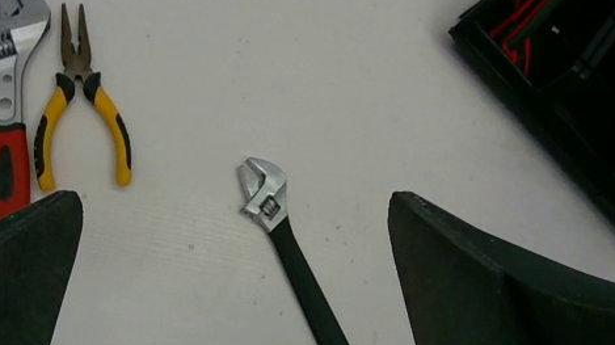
Question: Scanning upward from the bottom edge of the image, which of the red handle or the red-handled adjustable wrench at (4, 43) do you hit first?
Answer: The red handle.

Question: In a mirror-image copy of this photo, is the red-handled adjustable wrench at (4, 43) to the right or left of the black-handled adjustable wrench at (264, 179)?
Answer: Right.

Question: In a left-right flipped copy of this picture, which side would the black-handled adjustable wrench at (264, 179) be on relative to the red handle, left or right?
Answer: Left.

Question: Camera's-eye view: which sideways move, left or right, would carry the gripper clear of the red handle?
Answer: Right.

